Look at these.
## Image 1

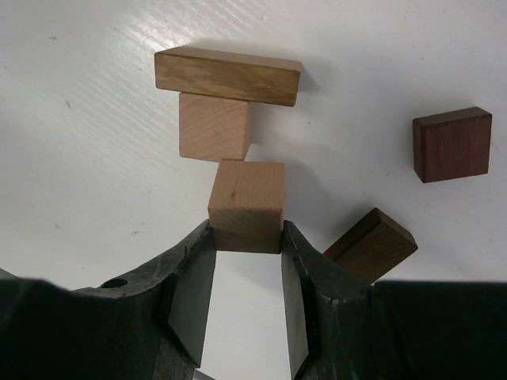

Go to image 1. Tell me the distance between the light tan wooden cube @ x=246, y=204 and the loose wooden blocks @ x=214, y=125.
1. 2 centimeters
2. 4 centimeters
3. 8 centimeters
2
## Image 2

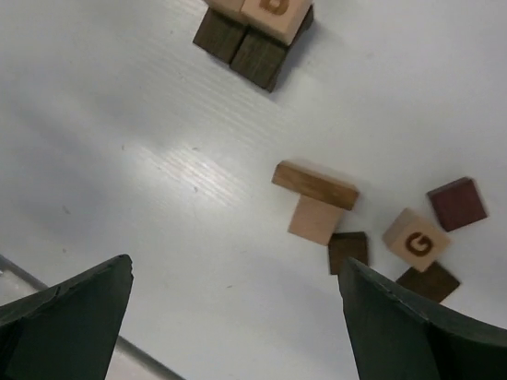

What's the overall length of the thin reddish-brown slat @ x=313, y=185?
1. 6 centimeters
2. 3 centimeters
1
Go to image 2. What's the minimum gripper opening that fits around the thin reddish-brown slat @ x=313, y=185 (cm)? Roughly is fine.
2 centimeters
